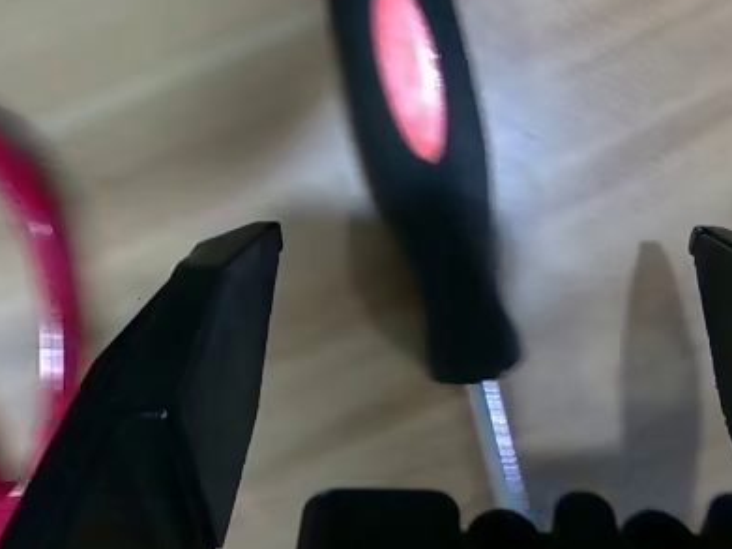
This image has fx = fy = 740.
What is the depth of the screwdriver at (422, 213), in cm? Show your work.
True size ≈ 2.0 cm
Opposite edges: (386, 222), (490, 197)
Size in pixels = √((490 - 386)² + (222 - 197)²) = 107 px
Depth = focal length × true size / size in pixels = 740 × 2.0 / 107 = 13.8 cm
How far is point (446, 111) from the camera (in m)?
0.129
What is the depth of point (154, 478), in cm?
8.2
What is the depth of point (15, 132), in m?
0.145
